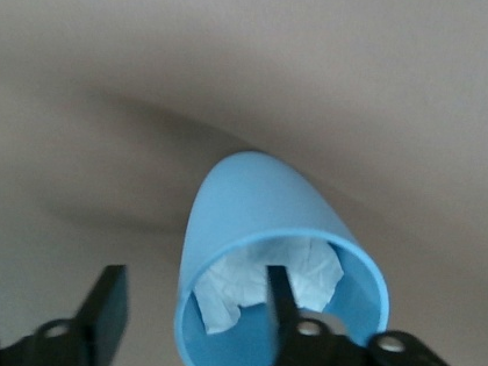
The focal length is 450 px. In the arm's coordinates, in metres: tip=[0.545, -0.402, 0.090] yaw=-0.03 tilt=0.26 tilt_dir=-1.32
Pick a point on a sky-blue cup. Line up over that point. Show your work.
Sky-blue cup: at (255, 200)
Spot straight below the gripper: (193, 242)
Error right in the picture ~ 0.026 m
Error up in the picture ~ 0.022 m
Picture right, in the arm's axes = (cos(yaw), sin(yaw)) = (cos(-0.03), sin(-0.03)) = (1.000, -0.030)
Picture up, in the arm's axes = (-sin(yaw), cos(yaw)) = (0.030, 1.000)
Move = error right * picture right + error up * picture up = 0.026 * (1.000, -0.030) + 0.022 * (0.030, 1.000) = (0.027, 0.021) m
New position = tip + move = (0.545, -0.402) + (0.027, 0.021) = (0.572, -0.381) m
Length of the move = sqrt(0.027**2 + 0.021**2) = 0.034 m
Lined up to begin with (within 0.02 m)? 0.034 >= 0.02, so no
